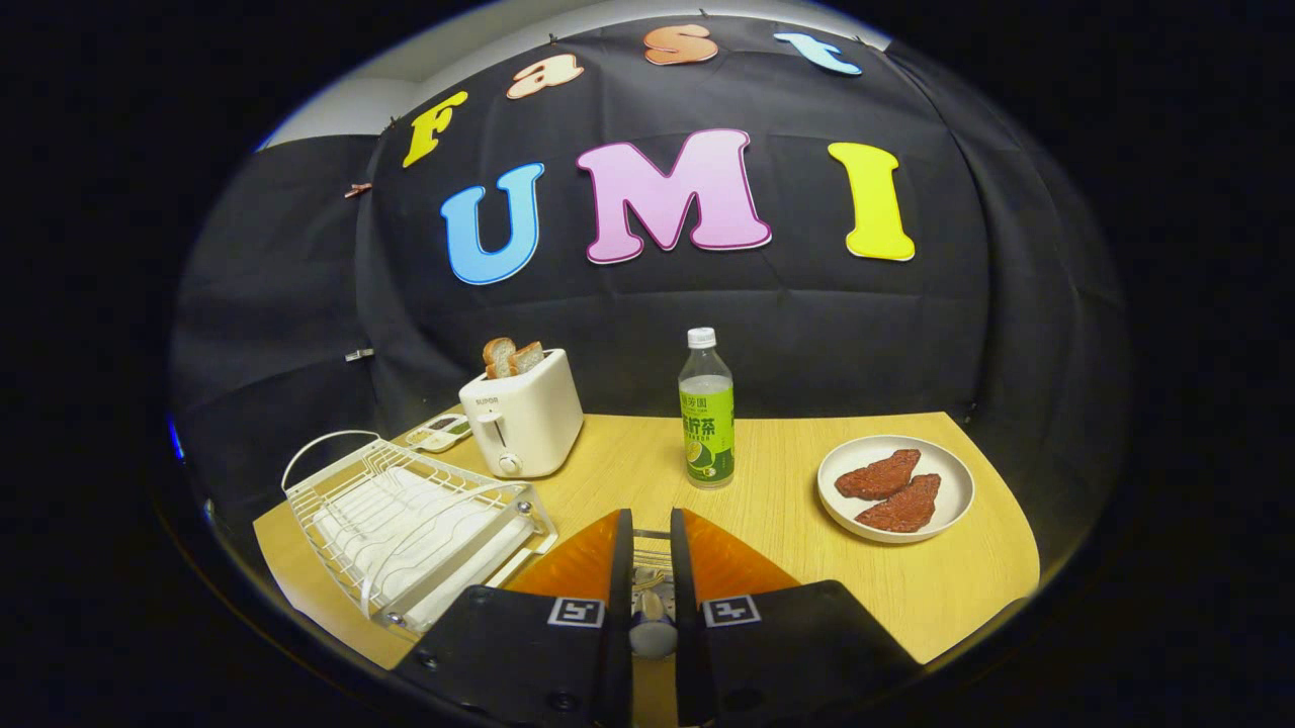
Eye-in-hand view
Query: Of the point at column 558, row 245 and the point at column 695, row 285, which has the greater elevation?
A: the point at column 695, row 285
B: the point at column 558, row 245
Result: B
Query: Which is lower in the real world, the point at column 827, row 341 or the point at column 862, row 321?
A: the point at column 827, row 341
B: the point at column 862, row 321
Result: A
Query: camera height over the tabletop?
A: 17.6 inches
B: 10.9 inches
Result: B
